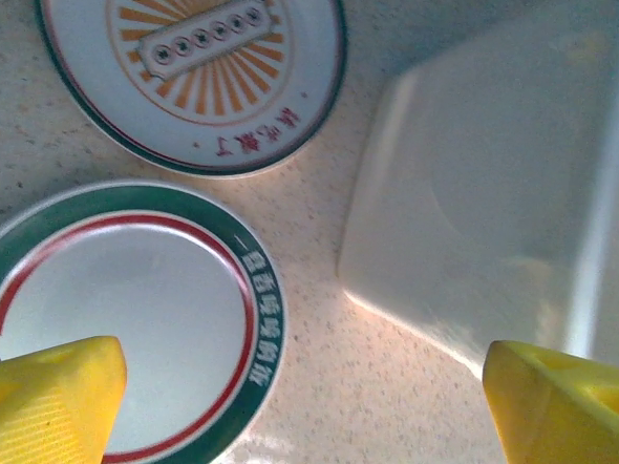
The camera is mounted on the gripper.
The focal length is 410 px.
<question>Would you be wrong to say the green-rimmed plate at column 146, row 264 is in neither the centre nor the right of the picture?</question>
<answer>no</answer>
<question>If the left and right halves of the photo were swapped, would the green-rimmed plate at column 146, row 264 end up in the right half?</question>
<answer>yes</answer>
